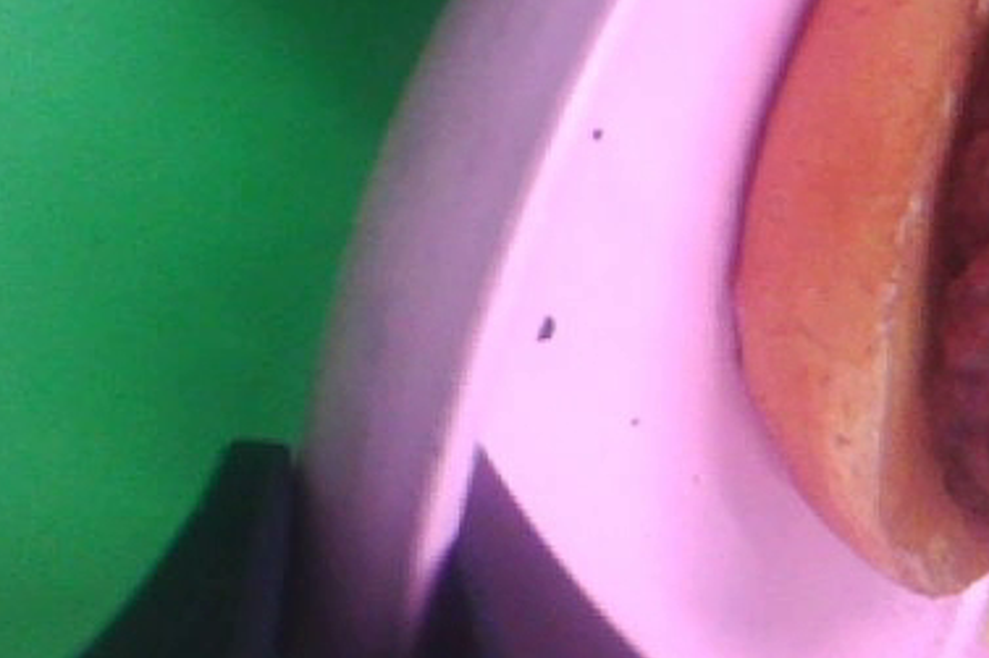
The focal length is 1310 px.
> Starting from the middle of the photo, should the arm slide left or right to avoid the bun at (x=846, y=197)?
left
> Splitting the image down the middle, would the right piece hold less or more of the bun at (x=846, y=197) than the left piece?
more
